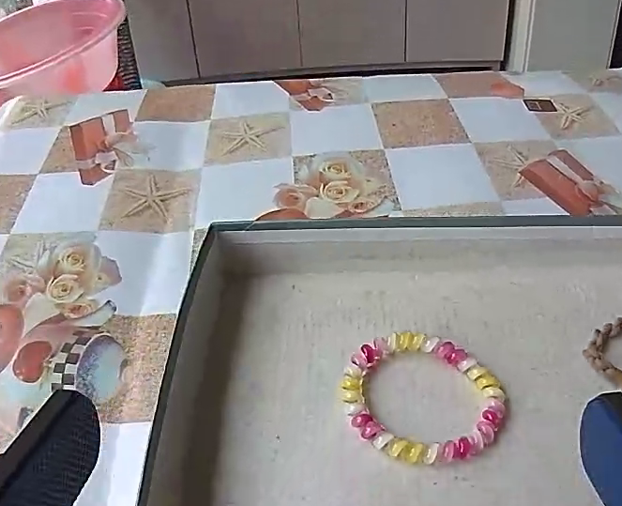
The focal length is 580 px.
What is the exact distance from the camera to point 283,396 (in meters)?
0.26

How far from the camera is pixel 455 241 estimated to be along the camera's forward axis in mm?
293

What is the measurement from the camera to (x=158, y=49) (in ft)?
4.88

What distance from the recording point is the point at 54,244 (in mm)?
334

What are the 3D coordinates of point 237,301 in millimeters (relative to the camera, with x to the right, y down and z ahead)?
(-38, 25, 298)

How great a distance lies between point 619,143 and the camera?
389mm

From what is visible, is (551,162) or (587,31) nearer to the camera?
(551,162)

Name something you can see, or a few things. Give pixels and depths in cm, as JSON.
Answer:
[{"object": "checkered tablecloth", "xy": [426, 141], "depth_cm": 40.1}]

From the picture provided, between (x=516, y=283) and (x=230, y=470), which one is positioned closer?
(x=230, y=470)

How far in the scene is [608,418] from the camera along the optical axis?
95 mm

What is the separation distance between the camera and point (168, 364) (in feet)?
0.76

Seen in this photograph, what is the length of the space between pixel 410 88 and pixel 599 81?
0.594 ft

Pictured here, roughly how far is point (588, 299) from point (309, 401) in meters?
0.15

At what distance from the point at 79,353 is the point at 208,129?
0.712ft

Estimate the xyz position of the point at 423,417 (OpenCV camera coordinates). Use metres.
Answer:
(0.048, 0.071, 0.240)

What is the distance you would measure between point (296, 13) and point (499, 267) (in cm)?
131.6

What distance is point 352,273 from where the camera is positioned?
0.31 metres

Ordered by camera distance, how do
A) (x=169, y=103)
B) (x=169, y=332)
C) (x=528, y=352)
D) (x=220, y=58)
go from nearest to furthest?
(x=528, y=352) → (x=169, y=332) → (x=169, y=103) → (x=220, y=58)
